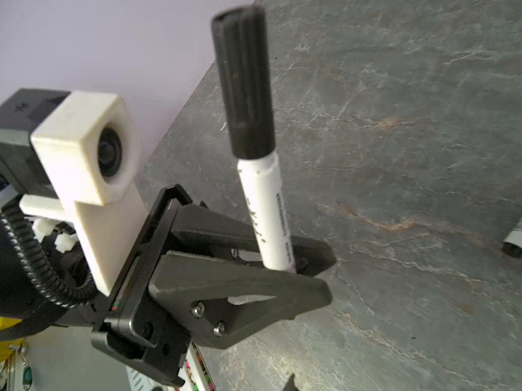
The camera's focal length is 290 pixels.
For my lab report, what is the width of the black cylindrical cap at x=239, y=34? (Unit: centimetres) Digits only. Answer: 1.2
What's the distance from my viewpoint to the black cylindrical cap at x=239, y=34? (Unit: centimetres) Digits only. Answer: 6.4
